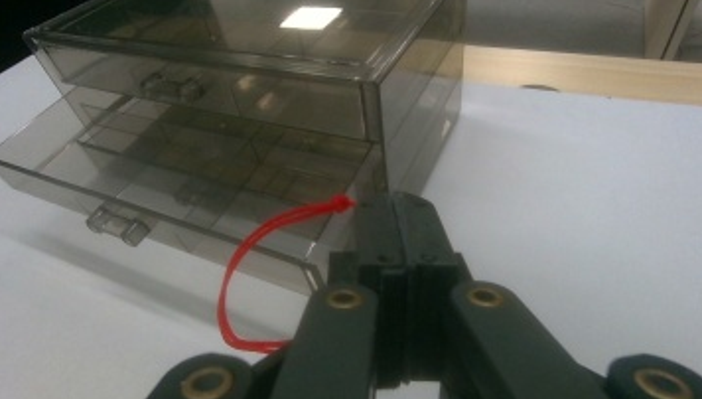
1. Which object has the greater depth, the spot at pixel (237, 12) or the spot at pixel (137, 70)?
Looks like the spot at pixel (237, 12).
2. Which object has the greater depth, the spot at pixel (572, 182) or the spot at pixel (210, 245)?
Looks like the spot at pixel (572, 182).
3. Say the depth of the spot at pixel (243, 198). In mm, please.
I'd estimate 245 mm.
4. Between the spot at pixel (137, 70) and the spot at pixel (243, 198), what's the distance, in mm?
Estimated: 89 mm.
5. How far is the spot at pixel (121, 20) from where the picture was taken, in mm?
Around 280 mm.
